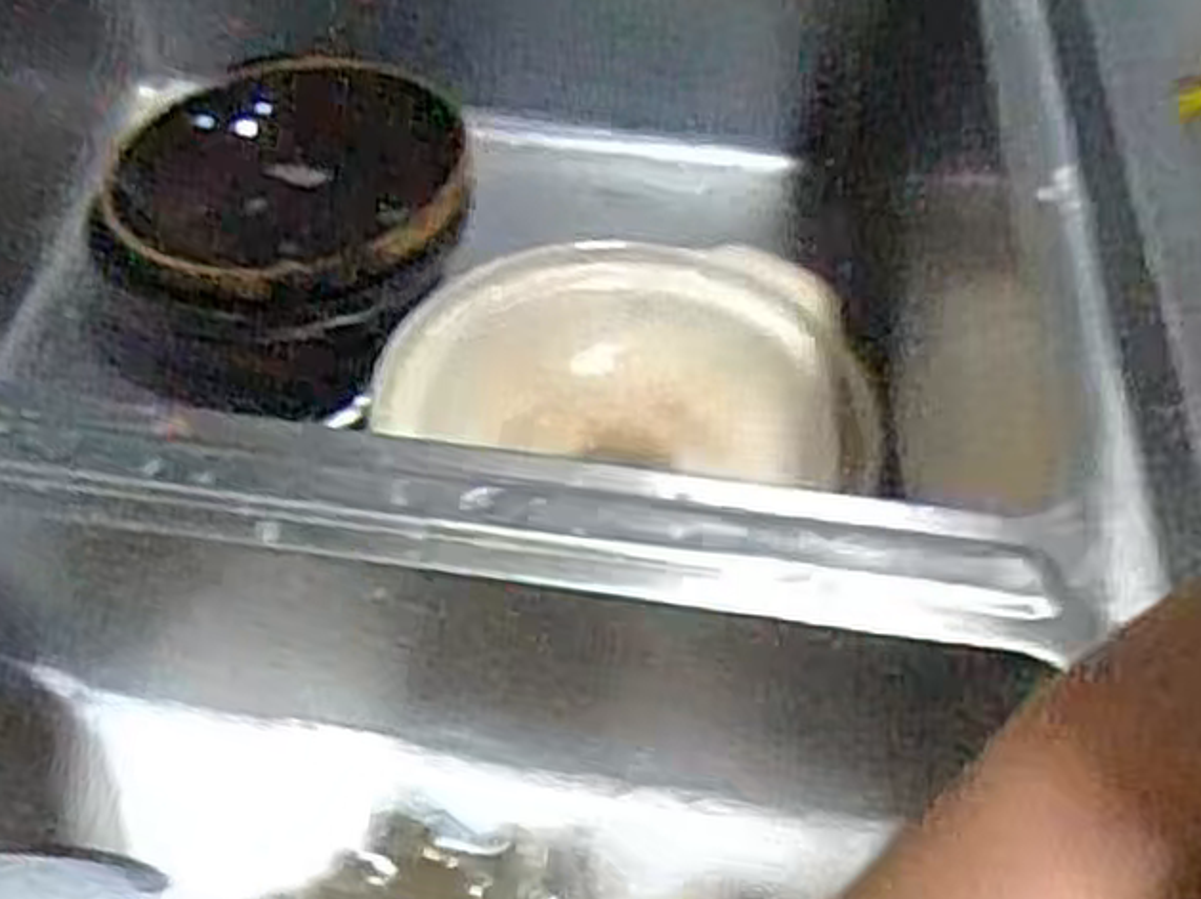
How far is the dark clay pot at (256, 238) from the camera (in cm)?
81.2
